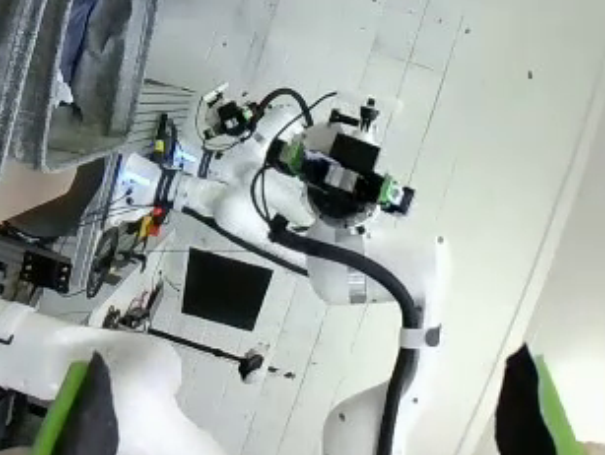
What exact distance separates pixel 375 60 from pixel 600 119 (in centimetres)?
128.7

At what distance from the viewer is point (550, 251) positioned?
388.3 cm

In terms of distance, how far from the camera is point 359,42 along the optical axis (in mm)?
3662

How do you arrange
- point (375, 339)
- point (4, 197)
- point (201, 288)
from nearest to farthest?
point (4, 197), point (201, 288), point (375, 339)

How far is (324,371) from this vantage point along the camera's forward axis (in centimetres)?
391.1

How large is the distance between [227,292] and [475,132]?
1.655m

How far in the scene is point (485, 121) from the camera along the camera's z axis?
3750mm

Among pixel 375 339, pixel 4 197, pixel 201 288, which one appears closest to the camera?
pixel 4 197

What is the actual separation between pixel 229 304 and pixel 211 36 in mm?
1474

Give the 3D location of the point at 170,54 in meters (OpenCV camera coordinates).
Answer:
(-0.693, -0.911, 3.655)

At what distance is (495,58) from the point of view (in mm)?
3682

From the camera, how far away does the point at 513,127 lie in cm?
375.6

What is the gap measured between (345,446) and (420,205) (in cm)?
304.0

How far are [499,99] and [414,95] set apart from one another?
18.43 inches

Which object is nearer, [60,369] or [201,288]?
[60,369]

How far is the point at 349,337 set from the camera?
3871 mm

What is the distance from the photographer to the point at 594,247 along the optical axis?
336.9 cm

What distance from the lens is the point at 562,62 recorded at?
368.1 cm

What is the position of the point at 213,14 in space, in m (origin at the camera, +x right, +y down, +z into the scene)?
(-0.461, -1.114, 3.624)

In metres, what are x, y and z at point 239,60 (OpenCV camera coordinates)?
(-0.327, -0.875, 3.670)

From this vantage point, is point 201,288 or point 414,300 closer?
point 414,300

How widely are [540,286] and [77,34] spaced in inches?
137.49
